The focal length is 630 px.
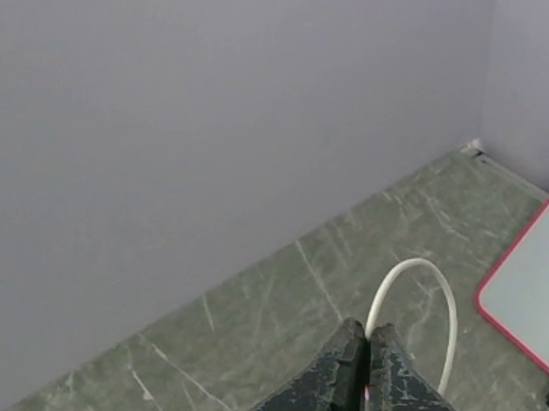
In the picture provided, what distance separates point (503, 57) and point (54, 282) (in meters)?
0.679

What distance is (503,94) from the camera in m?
0.949

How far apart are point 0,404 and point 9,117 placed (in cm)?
34.3

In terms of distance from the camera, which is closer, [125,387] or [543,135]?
[125,387]

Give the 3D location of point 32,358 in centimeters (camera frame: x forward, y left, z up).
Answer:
(74.5, 26.3, -17.2)

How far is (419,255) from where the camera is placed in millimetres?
843

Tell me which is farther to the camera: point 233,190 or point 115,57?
point 233,190

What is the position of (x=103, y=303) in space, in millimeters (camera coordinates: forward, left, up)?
(763, 191, -114)

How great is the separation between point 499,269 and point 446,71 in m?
0.318

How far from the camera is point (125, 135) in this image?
0.673 meters

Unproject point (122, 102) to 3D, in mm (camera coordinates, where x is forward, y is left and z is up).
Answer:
(652, 141, 98)

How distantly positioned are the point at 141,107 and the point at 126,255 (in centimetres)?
17.7

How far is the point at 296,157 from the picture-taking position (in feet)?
2.683

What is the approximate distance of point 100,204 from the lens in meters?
0.697

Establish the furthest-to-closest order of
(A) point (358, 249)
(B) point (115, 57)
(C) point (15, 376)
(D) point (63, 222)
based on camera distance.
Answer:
(A) point (358, 249) > (C) point (15, 376) > (D) point (63, 222) > (B) point (115, 57)

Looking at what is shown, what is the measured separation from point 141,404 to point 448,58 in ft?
2.012

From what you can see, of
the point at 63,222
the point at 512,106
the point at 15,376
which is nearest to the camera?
the point at 63,222

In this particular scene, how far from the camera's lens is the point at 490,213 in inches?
34.79

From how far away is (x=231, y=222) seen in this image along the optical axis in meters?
0.811

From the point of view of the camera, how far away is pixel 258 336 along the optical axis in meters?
0.778

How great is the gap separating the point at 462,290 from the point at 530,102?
325 millimetres

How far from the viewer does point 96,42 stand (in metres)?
0.610

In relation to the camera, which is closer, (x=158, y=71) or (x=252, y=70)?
(x=158, y=71)
